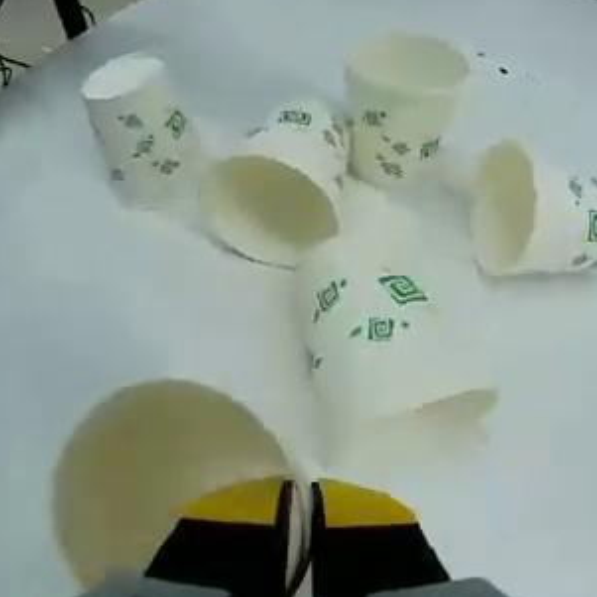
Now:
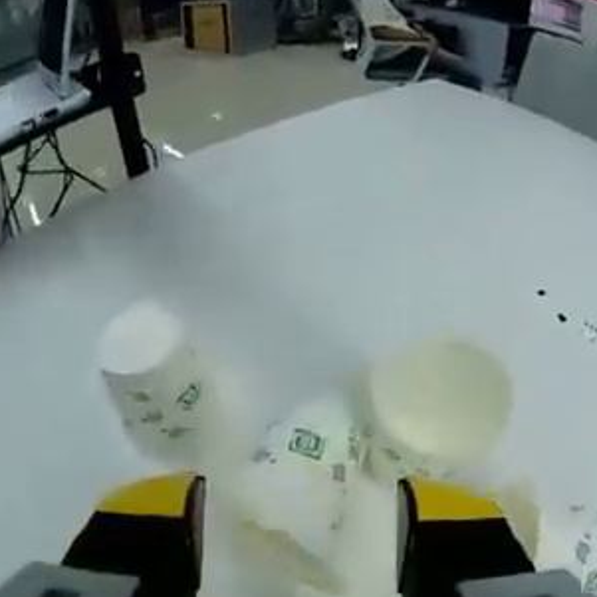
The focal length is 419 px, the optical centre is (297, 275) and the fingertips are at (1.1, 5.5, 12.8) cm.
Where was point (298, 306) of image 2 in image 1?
[257, 74]
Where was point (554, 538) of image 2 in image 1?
[546, 170]
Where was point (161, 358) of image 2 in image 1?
[146, 78]
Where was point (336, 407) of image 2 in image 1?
[314, 101]
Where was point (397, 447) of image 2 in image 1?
[381, 100]
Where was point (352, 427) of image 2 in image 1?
[331, 111]
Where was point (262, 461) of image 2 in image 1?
[256, 133]
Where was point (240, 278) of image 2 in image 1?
[198, 67]
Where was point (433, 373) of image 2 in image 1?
[396, 57]
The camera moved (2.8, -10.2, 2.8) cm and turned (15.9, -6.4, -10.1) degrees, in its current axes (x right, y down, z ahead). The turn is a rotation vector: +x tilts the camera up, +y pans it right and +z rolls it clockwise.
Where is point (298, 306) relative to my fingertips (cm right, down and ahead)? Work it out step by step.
Match in image 1: (257, 74)
Lens distortion: too large to triangulate
Depth ≈ 34.8 cm
Right of the camera = (x - centre x) · depth / focal length = (298 - 297) · 34.8 / 419 = 0.1 cm
Down from the camera = (y - centre y) · depth / focal length = (306 - 275) · 34.8 / 419 = 2.6 cm
Offset = (right, down, depth) - fingertips = (0.1, 2.6, 34.8) - (1.1, 5.5, 12.8) = (-1.0, -2.9, 22.0) cm
Would closing now pinch that exact spot? no
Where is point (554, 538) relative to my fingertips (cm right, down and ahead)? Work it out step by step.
Match in image 1: (546, 170)
Lens distortion: too large to triangulate
Depth ≈ 13.7 cm
Right of the camera ≈ 11.8 cm
Down from the camera ≈ 12.0 cm
Offset = (right, down, depth) - fingertips = (11.8, 12.0, 13.7) - (1.1, 5.5, 12.8) = (10.7, 6.5, 0.9) cm
Would closing now pinch that exact spot? no
